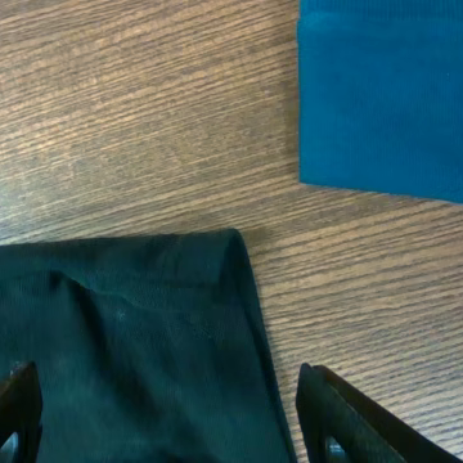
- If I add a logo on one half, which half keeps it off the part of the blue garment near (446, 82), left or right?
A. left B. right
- A
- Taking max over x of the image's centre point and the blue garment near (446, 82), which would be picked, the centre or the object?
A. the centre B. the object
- B
